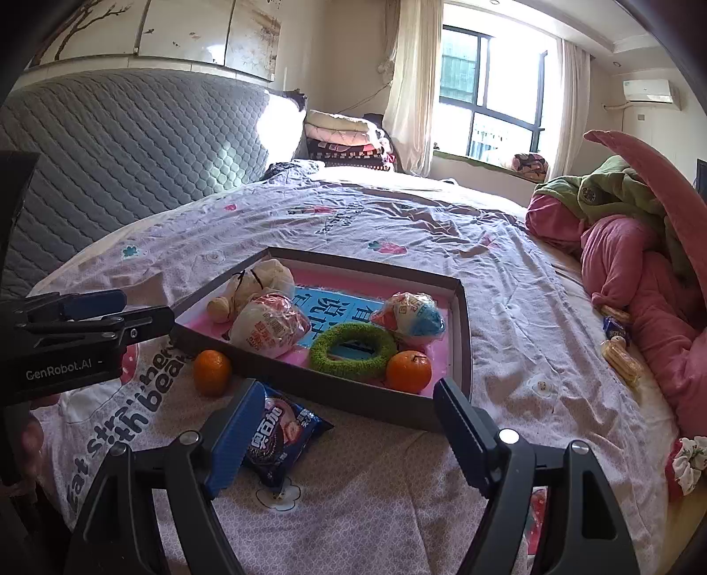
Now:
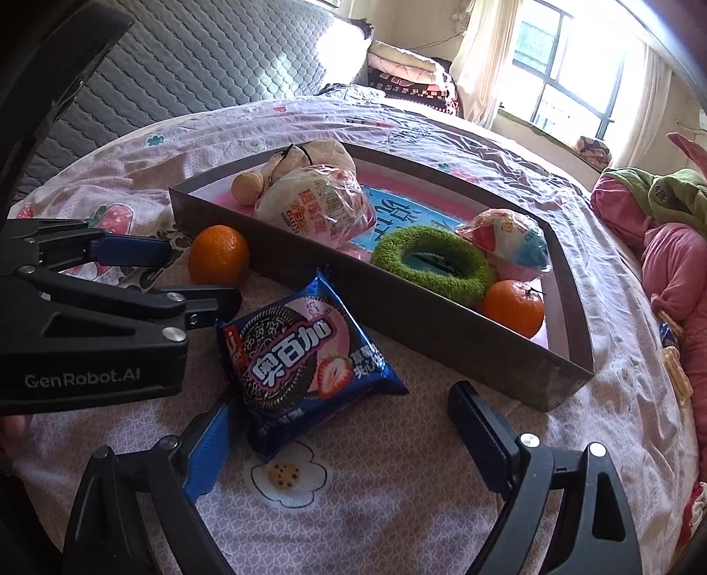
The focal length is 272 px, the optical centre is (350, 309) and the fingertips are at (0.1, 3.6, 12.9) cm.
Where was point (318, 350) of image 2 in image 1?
[280, 422]
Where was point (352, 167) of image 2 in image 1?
[291, 281]
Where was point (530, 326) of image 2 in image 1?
[418, 384]
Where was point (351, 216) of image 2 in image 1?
[290, 333]
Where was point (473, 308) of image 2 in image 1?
[375, 379]
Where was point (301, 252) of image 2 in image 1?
[262, 364]
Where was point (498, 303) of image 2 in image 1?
[394, 372]
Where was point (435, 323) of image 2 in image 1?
[348, 394]
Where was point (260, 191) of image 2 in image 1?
[228, 313]
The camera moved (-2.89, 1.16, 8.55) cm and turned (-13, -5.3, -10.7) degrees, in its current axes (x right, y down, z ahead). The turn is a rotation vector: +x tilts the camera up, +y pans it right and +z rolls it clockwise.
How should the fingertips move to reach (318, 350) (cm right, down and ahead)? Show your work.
Match in image 1: (280, 422)
Lens distortion: too large to triangulate
Estimated depth ≈ 10.1 cm
Right of the camera = (x - centre x) · depth / focal length = (318 - 350) · 10.1 / 272 = -1.2 cm
Down from the camera = (y - centre y) · depth / focal length = (350 - 309) · 10.1 / 272 = 1.5 cm
From the fingertips = (right, down, depth) - fingertips = (-1.2, 1.5, 10.1) - (0.1, 3.6, 12.9) = (-1.3, -2.1, -2.8) cm
Between the fingers? no
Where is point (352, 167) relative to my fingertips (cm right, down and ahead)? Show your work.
Match in image 1: (291, 281)
Lens distortion: too large to triangulate
Estimated depth ≈ 21.6 cm
Right of the camera ≈ 0.2 cm
Down from the camera ≈ -12.5 cm
From the fingertips = (right, down, depth) - fingertips = (0.2, -12.5, 21.6) - (0.1, 3.6, 12.9) = (0.1, -16.1, 8.7) cm
Between the fingers? no
